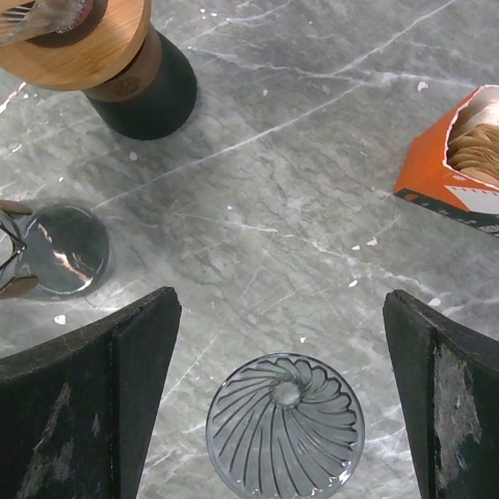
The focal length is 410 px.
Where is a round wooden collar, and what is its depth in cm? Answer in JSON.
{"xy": [82, 64], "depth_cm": 22.1}
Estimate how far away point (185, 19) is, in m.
0.365
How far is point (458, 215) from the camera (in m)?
0.342
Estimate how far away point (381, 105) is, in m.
0.366
